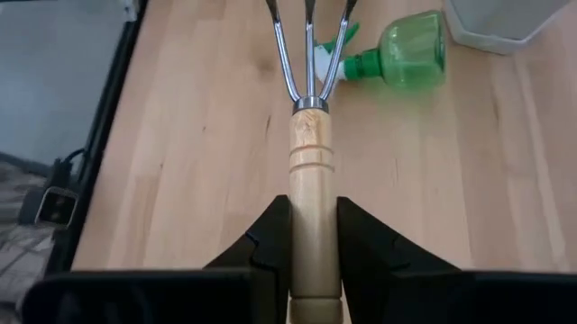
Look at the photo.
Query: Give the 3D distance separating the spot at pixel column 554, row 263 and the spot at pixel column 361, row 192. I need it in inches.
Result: About 8.1 in.
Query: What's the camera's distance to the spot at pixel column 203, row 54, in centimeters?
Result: Looks like 44.0 cm.
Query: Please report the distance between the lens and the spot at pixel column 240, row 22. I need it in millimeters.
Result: I'd estimate 451 mm.
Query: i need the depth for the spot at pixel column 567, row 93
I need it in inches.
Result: Maybe 14.0 in.
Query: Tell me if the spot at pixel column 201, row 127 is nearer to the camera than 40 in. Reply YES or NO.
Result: YES
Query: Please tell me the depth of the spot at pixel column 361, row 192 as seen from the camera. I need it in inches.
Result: Around 13.7 in.
